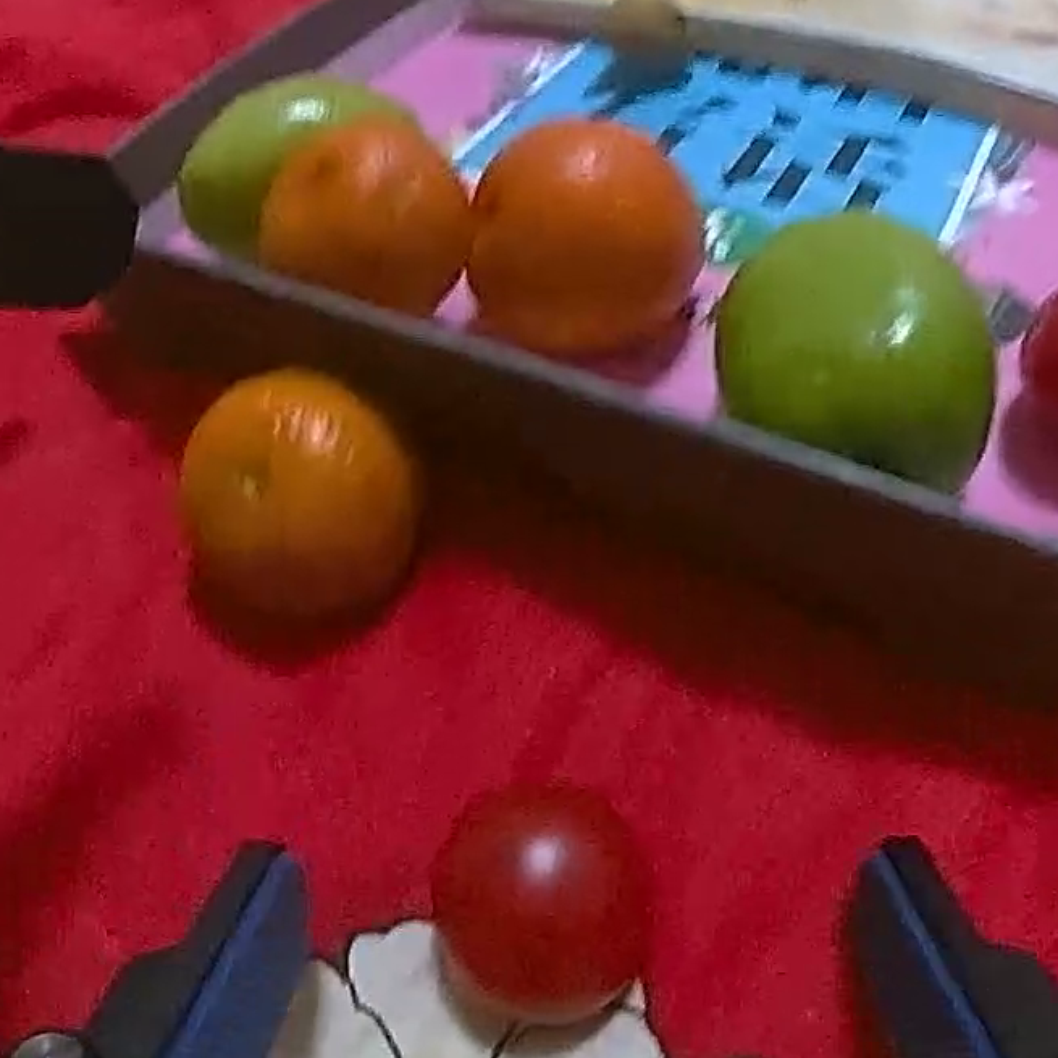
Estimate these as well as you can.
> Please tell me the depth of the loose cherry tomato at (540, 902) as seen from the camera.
116 millimeters
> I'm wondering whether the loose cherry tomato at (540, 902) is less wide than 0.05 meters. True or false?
True
